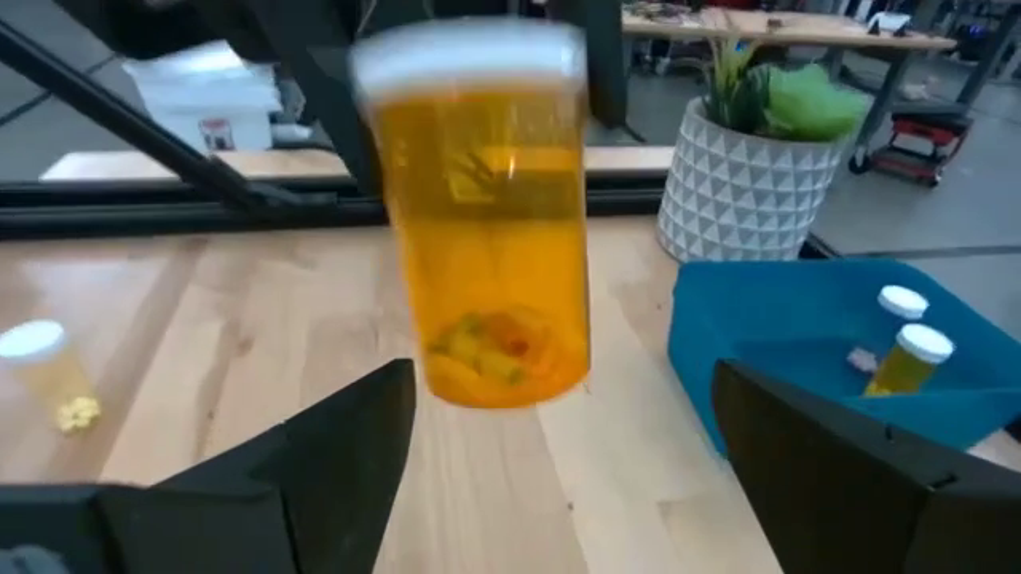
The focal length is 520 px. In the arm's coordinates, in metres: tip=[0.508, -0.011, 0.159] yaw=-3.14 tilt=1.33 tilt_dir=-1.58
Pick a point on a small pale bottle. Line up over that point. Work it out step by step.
Small pale bottle: at (37, 351)
Spot straight below the gripper: (562, 377)
Offset right in the picture ≈ -0.235 m
Offset up in the picture ≈ 0.106 m
Picture right, in the arm's axes = (cos(yaw), sin(yaw)) = (cos(-3.14), sin(-3.14)) = (-1.000, -0.002)
Picture up, in the arm's axes = (-sin(yaw), cos(yaw)) = (0.002, -1.000)
Move = offset right × picture right + offset up × picture up = -0.235 × (-1.000, -0.002) + 0.106 × (0.002, -1.000) = (0.235, -0.106) m
New position = tip + move = (0.508, -0.011) + (0.235, -0.106) = (0.743, -0.117) m
Length of the move = √(0.235² + (-0.106)²) = 0.258 m
Lined up to begin with (within 0.02 m)? 0.258 ≥ 0.02, so no
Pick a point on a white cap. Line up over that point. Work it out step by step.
White cap: at (922, 342)
Spot straight below the gripper: (562, 377)
Offset right in the picture ≈ 0.236 m
Offset up in the picture ≈ 0.152 m
Picture right, in the arm's axes = (cos(yaw), sin(yaw)) = (cos(-3.14), sin(-3.14)) = (-1.000, -0.002)
Picture up, in the arm's axes = (-sin(yaw), cos(yaw)) = (0.002, -1.000)
Move = offset right × picture right + offset up × picture up = 0.236 × (-1.000, -0.002) + 0.152 × (0.002, -1.000) = (-0.236, -0.152) m
New position = tip + move = (0.508, -0.011) + (-0.236, -0.152) = (0.272, -0.163) m
Length of the move = √((-0.236)² + (-0.152)²) = 0.281 m
Lined up to begin with (within 0.02 m)? 0.281 ≥ 0.02, so no
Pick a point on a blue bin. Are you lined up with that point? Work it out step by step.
Blue bin: at (782, 316)
Spot straight below the gripper: (562, 377)
Offset right in the picture ≈ 0.195 m
Offset up in the picture ≈ 0.222 m
Picture right, in the arm's axes = (cos(yaw), sin(yaw)) = (cos(-3.14), sin(-3.14)) = (-1.000, -0.002)
Picture up, in the arm's axes = (-sin(yaw), cos(yaw)) = (0.002, -1.000)
Move = offset right × picture right + offset up × picture up = 0.195 × (-1.000, -0.002) + 0.222 × (0.002, -1.000) = (-0.195, -0.222) m
New position = tip + move = (0.508, -0.011) + (-0.195, -0.222) = (0.313, -0.233) m
Length of the move = √((-0.195)² + (-0.222)²) = 0.295 m
Lined up (within 0.02 m)? 0.295 ≥ 0.02, so no
